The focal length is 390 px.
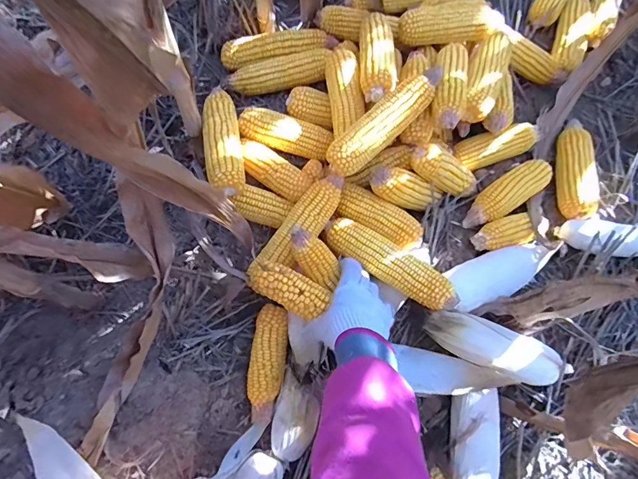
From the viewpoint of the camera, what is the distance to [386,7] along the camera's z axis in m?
0.699

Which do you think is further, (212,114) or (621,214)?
(621,214)

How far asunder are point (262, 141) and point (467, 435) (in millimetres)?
524

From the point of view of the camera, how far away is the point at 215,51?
0.728 meters

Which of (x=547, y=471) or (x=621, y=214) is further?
(x=621, y=214)

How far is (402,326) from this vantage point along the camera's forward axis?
1.923ft

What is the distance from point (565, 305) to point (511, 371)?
0.393ft

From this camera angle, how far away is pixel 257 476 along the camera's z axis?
0.521 meters

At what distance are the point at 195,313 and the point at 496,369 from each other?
42.8 centimetres

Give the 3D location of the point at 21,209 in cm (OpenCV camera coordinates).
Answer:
(-31.4, -3.1, 41.1)

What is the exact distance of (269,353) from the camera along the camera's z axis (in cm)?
56.2

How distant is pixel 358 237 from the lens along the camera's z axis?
1.851 feet

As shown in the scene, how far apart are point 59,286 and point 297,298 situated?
0.301 metres

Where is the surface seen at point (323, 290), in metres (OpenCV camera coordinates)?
(0.007, 0.070, 0.537)

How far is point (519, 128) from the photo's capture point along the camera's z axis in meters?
0.653

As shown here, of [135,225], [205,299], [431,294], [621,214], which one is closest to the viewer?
[135,225]

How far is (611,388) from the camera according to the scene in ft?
0.908

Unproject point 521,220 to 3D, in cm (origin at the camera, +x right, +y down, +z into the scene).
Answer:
(32.5, -3.1, 62.2)

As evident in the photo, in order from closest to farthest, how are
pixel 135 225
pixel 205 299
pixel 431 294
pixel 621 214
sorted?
pixel 135 225
pixel 431 294
pixel 205 299
pixel 621 214

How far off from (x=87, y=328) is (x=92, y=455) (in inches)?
7.03

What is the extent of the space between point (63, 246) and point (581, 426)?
0.510m

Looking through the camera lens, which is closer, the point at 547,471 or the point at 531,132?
the point at 547,471

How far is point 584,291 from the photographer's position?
42.8cm
